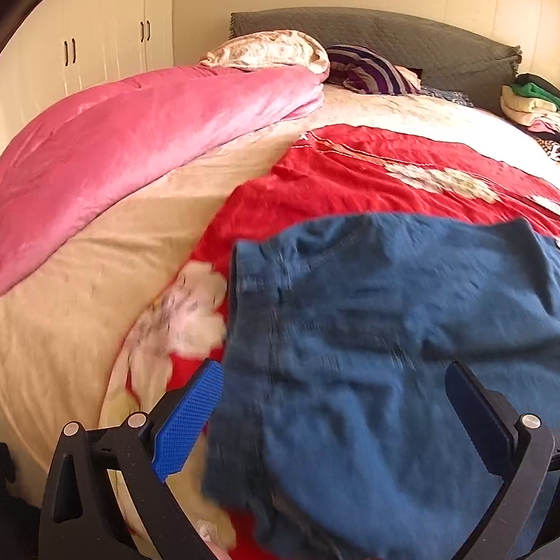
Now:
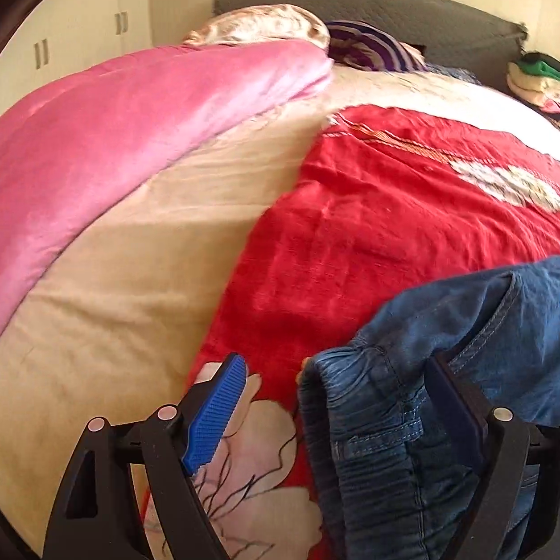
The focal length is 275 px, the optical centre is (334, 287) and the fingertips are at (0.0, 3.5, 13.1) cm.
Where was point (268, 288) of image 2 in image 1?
[231, 223]
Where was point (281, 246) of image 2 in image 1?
[240, 204]
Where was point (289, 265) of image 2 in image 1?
[243, 212]
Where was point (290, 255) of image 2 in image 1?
[244, 207]
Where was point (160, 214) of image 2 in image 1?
[174, 193]
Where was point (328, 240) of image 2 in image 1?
[266, 200]
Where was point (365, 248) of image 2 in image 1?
[287, 205]
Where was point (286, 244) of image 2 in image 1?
[243, 202]
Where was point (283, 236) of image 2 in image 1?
[242, 198]
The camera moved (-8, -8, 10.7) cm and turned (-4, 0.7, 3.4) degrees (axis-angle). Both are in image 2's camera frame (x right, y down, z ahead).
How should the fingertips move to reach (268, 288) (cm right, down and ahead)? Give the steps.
In image 1: (231, 223)
Lens distortion: too large to triangulate
Depth by eye: about 15.7 cm
Right of the camera = (x - centre x) * depth / focal length = (268 - 334) * 15.7 / 275 = -3.8 cm
Down from the camera = (y - centre y) * depth / focal length = (288 - 287) * 15.7 / 275 = 0.1 cm
From the fingertips = (right, down, depth) - fingertips = (-3.8, 0.1, 15.7) - (0.0, 3.5, 13.1) = (-3.8, -3.4, 2.6) cm
Is that point where the fingertips would close? no
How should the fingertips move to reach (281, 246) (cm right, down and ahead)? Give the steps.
In image 1: (240, 204)
Lens distortion: too large to triangulate
Depth by eye: about 16.6 cm
Right of the camera = (x - centre x) * depth / focal length = (281 - 334) * 16.6 / 275 = -3.2 cm
Down from the camera = (y - centre y) * depth / focal length = (246 - 287) * 16.6 / 275 = -2.5 cm
From the fingertips = (right, down, depth) - fingertips = (-3.2, -2.5, 16.6) - (0.0, 3.5, 13.1) = (-3.2, -6.0, 3.5) cm
Is that point where the fingertips would close? no
